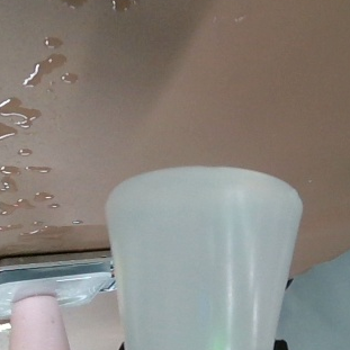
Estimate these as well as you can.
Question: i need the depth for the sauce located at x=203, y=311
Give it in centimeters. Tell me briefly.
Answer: 11.8 cm or so.

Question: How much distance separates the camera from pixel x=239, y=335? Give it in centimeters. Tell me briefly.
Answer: It's roughly 12.0 cm from the lens.

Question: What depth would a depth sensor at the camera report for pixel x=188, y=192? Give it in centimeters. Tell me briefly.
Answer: Somewhere near 11.9 cm.

